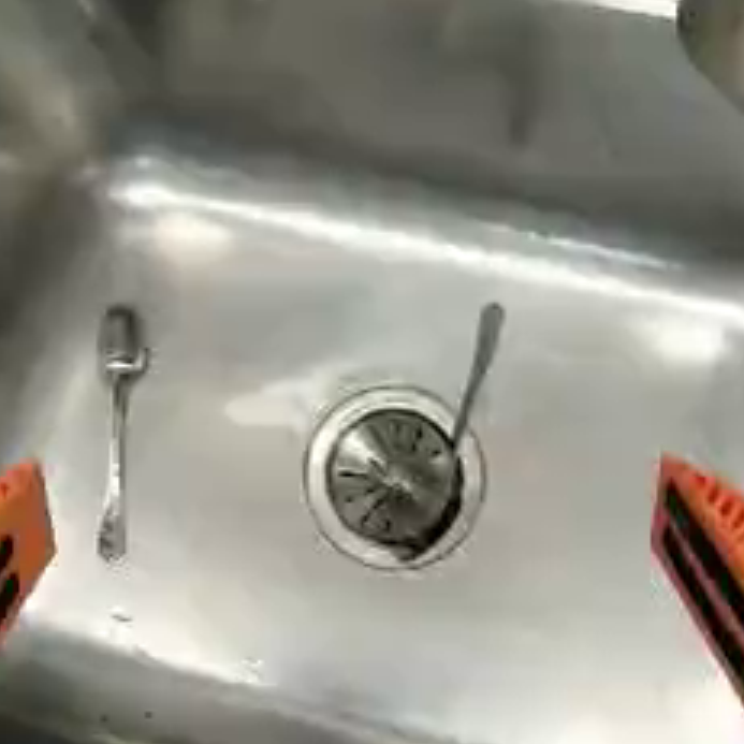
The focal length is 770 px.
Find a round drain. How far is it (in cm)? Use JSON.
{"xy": [391, 504], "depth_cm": 47.2}
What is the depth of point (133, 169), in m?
0.499
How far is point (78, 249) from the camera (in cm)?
49.6
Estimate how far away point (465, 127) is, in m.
0.422
